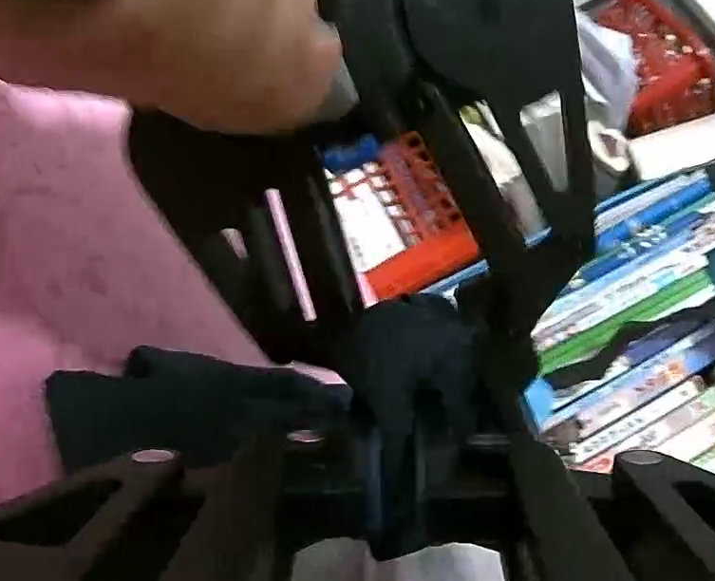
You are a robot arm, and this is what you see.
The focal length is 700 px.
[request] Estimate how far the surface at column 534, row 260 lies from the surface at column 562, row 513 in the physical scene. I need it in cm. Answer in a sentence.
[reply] The surface at column 562, row 513 and the surface at column 534, row 260 are 12.9 centimetres apart.
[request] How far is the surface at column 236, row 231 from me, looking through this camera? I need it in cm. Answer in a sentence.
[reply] Along the camera's viewing axis, the surface at column 236, row 231 is 20.7 centimetres out.
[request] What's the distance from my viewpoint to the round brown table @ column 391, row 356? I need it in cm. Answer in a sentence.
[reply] There isn't a round brown table in this view.
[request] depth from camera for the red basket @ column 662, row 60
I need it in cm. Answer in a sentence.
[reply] The range from the camera to the red basket @ column 662, row 60 is 54.9 centimetres.
